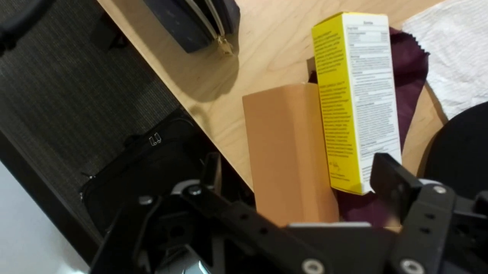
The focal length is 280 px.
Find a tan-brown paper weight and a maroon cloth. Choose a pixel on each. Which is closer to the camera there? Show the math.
Tan-brown paper weight: at (294, 193), depth: about 21.7 cm
Maroon cloth: at (361, 208), depth: about 24.4 cm
Depths: 21.7 < 24.4
Closer to the camera: tan-brown paper weight
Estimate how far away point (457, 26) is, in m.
0.243
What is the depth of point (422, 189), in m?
0.119
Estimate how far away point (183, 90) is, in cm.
26.3
